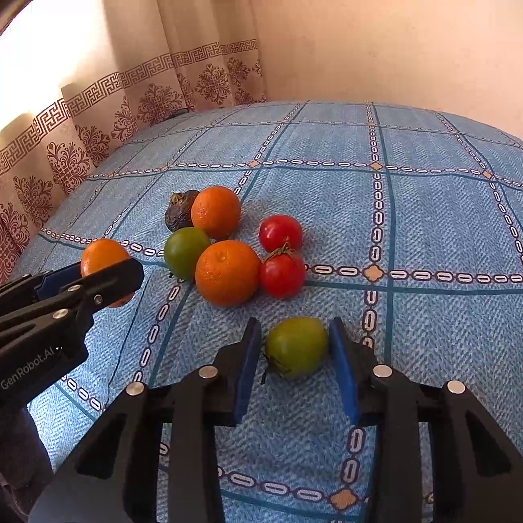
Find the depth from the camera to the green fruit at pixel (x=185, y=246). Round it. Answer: About 15 centimeters.
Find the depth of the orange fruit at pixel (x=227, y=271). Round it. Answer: About 13 centimeters.
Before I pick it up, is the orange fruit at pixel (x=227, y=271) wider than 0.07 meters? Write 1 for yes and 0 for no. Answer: 0
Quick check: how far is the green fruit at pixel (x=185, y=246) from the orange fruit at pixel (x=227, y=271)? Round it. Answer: About 4 centimeters.
